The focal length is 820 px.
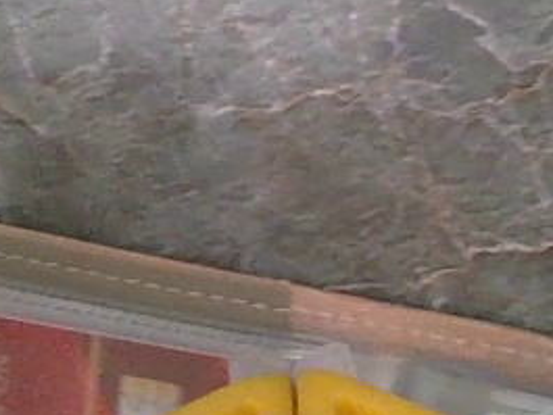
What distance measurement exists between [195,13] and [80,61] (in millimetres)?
19

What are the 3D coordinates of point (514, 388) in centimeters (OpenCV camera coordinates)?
(3.2, 2.4, 11.1)

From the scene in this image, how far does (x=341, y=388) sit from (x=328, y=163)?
35 millimetres

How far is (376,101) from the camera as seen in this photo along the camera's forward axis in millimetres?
108

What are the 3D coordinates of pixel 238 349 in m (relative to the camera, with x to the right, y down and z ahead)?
(-0.005, 0.019, 0.117)

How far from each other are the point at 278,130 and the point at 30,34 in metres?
0.04

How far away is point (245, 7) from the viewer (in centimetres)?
11.0

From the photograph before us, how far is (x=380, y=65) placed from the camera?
4.22 inches

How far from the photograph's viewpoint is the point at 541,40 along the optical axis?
0.333 ft

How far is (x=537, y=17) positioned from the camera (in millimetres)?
101

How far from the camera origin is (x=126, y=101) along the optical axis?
117mm

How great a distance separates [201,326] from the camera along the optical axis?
118mm

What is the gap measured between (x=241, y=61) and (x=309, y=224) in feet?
0.08

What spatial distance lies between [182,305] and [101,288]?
0.01 m

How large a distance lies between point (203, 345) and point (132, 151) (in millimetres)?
29

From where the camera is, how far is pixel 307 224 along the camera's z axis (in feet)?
0.37

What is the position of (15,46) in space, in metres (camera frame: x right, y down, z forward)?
(-0.039, -0.024, 0.120)

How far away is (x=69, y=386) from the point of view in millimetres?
123
